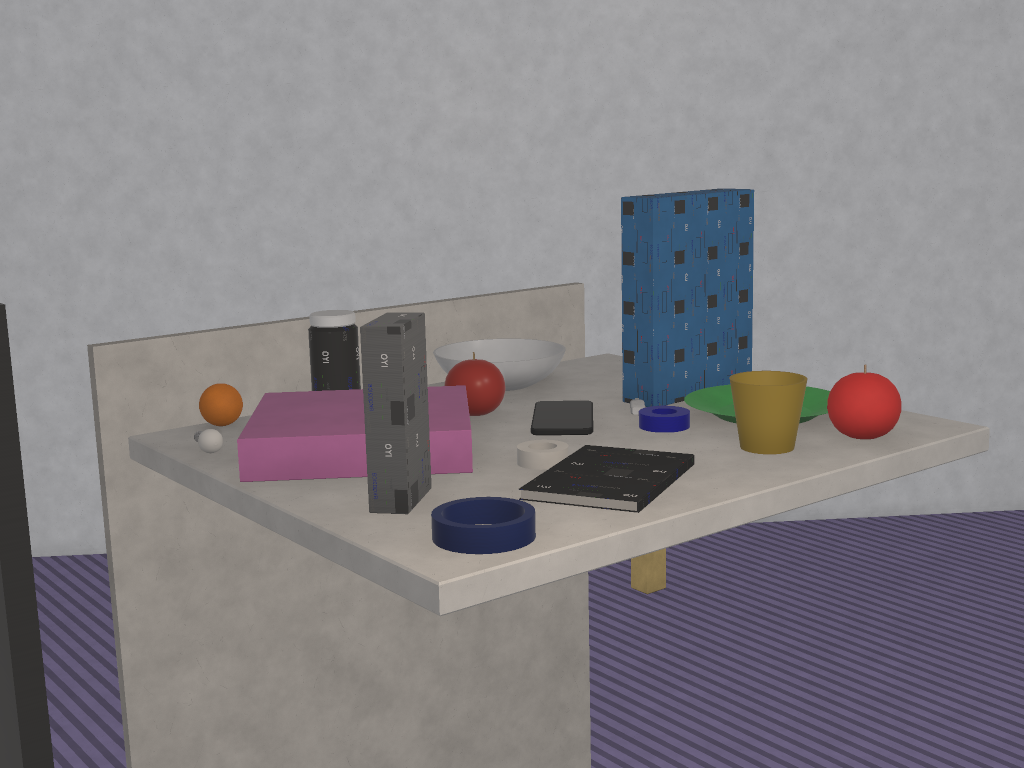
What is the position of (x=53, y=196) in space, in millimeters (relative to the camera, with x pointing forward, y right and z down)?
(3706, -1310, -536)

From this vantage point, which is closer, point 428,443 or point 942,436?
point 428,443

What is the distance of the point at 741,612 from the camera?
334.4 cm

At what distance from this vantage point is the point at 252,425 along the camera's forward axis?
143.2 centimetres

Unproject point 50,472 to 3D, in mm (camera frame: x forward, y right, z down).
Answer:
(3866, -1376, 264)

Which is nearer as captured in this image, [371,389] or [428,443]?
[371,389]

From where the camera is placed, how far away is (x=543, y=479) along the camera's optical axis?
1.32 m

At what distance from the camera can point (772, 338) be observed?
3947 mm

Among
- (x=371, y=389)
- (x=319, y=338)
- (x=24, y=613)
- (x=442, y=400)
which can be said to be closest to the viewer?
(x=24, y=613)

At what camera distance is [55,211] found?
371.4 centimetres

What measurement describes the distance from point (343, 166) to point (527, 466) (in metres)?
2.50

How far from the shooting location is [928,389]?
4017 millimetres

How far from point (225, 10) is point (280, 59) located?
0.653 feet

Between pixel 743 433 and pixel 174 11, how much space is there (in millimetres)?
2721

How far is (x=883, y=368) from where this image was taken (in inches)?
157.19

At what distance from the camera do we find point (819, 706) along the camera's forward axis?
2810mm

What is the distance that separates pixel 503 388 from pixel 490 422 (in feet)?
0.17
